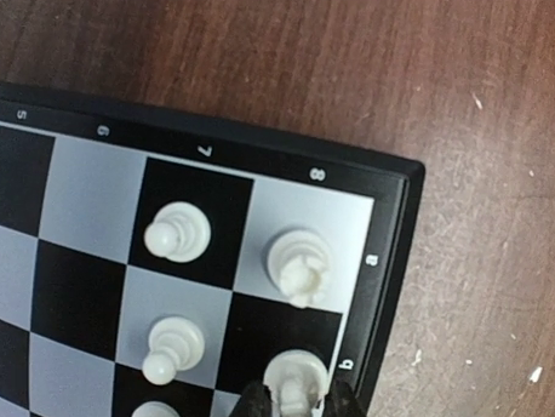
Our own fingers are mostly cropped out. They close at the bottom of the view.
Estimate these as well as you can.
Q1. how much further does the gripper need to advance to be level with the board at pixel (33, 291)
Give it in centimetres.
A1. 2.1 cm

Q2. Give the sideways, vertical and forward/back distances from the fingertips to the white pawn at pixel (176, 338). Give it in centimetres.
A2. left: 3.4 cm, up: 0.6 cm, forward: 1.5 cm

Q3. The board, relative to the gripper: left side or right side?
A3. left

